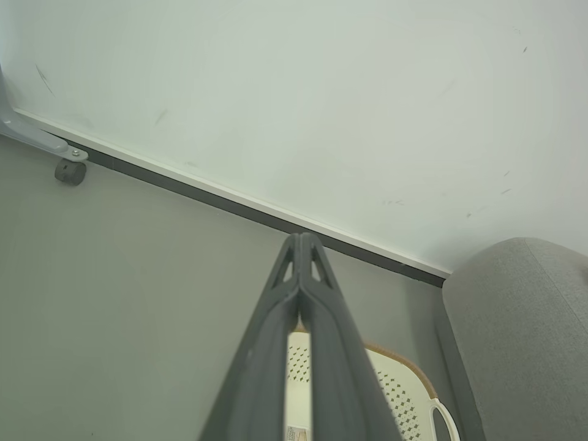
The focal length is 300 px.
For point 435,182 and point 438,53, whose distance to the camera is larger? Point 435,182.
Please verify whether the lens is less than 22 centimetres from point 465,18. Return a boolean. False
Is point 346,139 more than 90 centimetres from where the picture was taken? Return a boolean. False
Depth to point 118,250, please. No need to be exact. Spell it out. Fifty-eight centimetres.
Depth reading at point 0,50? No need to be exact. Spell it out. Fifty-eight centimetres.
